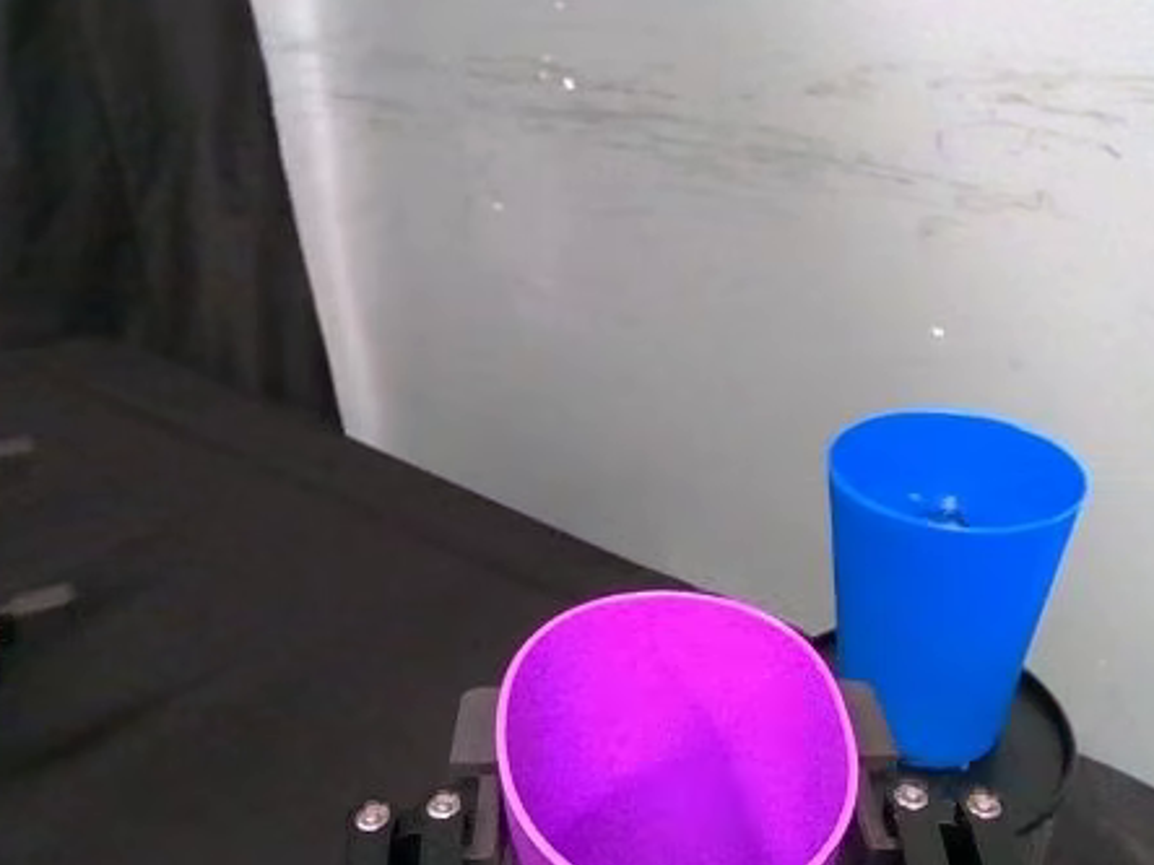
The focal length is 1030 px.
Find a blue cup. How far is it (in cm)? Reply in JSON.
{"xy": [955, 505], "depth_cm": 29.2}
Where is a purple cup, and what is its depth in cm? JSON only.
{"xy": [679, 770], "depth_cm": 17.1}
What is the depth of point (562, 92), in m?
0.818
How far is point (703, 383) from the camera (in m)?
0.835
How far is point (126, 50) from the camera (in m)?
0.854
